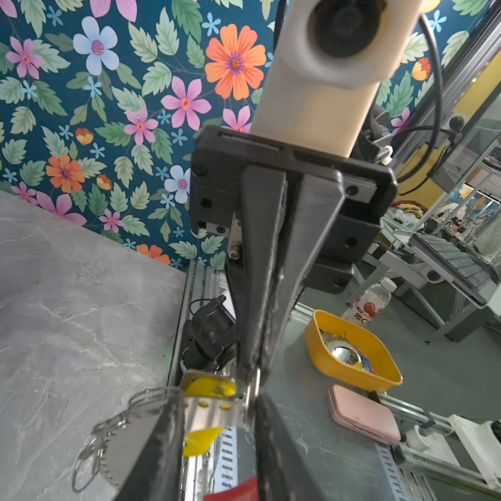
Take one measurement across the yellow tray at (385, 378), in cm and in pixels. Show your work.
True size ≈ 26.1 cm
Opposite edges: (304, 334), (401, 375)
Size in pixels = √((401 - 304)² + (375 - 334)²) = 105 px
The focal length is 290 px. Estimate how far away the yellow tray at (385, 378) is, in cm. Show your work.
Distance = focal length × true size / size in pixels = 290 × 26.1 / 105 = 72.1 cm
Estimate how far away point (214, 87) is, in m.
0.588
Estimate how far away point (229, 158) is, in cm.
13.6
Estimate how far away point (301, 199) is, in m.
0.123
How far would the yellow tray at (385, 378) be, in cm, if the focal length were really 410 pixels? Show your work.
Distance = focal length × true size / size in pixels = 410 × 26.1 / 105 = 101.9 cm
